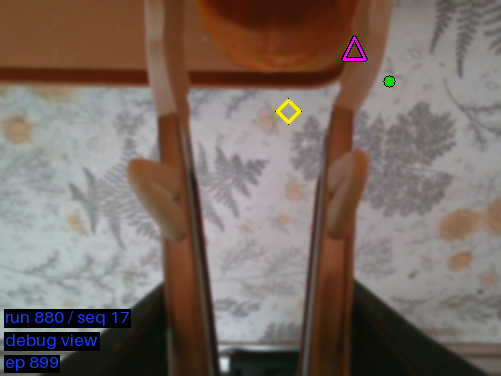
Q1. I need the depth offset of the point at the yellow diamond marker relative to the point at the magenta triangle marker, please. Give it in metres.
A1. 0.116 m

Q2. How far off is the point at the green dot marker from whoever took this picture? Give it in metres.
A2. 0.203 m

